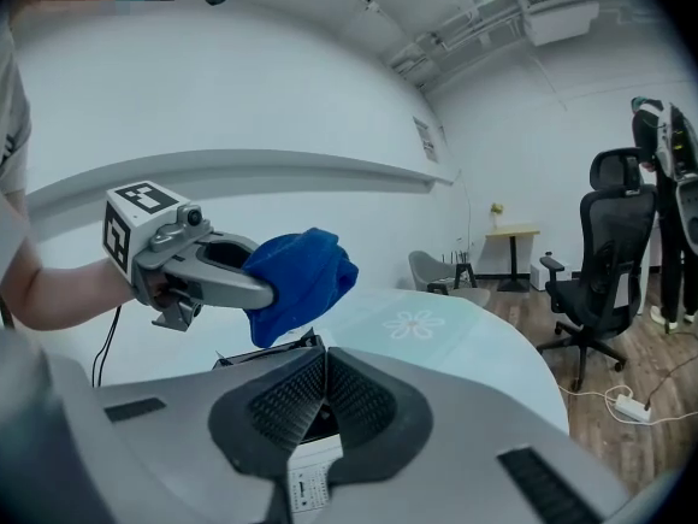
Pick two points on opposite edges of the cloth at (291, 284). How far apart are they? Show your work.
Actual span ≈ 7.8 cm
Edges: (267, 243), (313, 319)
Span in pixels = √((313 - 267)² + (319 - 243)²) = 89 px
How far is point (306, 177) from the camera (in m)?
1.004
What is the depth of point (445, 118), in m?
1.962
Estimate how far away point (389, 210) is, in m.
1.424
